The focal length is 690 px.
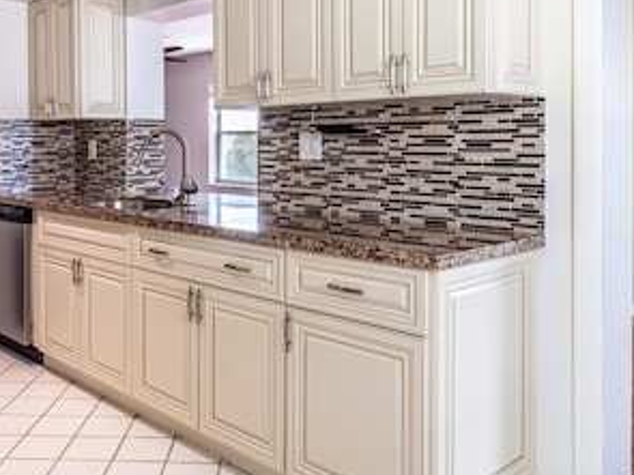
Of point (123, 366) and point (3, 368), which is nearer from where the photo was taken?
point (123, 366)

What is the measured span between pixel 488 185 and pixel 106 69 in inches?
102

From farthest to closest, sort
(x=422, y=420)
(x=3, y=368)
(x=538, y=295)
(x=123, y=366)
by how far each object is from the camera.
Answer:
(x=3, y=368) > (x=123, y=366) > (x=538, y=295) > (x=422, y=420)

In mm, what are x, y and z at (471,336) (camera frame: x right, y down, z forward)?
(436, 278, 2067)

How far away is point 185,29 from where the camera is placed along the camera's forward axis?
624cm

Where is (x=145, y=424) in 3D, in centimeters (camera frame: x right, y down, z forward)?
(-74, 79, 296)

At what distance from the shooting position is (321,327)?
216cm

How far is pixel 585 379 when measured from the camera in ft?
7.51

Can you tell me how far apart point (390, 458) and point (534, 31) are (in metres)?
1.38

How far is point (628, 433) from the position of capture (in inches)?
96.6

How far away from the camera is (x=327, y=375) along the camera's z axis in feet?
7.10

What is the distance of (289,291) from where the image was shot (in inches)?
88.1

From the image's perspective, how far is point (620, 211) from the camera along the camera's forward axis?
7.59 feet

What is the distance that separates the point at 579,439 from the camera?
2.32 m

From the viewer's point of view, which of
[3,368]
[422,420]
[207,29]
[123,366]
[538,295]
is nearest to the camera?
[422,420]

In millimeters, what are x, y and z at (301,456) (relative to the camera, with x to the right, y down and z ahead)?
(-56, 690, 2267)

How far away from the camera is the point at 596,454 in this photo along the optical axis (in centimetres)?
229

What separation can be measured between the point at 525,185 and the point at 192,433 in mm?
1532

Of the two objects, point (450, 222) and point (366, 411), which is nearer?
point (366, 411)

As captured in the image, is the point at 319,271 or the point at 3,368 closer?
the point at 319,271

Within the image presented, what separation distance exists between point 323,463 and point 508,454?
0.58 meters

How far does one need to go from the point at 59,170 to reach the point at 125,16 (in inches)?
45.4

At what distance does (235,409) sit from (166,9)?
253 cm
